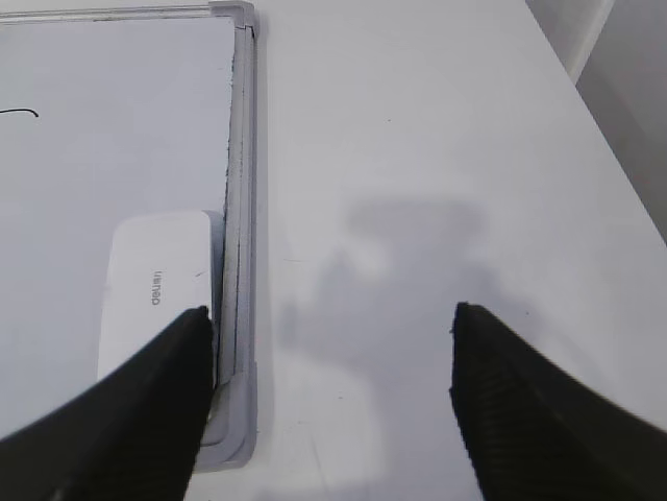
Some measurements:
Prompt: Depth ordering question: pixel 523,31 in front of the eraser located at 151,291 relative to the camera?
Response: No

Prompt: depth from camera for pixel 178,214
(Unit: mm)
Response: 331 millimetres

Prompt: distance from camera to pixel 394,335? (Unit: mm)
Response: 321 millimetres

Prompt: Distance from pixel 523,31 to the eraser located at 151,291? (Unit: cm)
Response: 43.3 centimetres

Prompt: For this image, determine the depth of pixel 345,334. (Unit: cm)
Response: 32.1 centimetres

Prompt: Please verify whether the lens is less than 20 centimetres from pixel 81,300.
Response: No

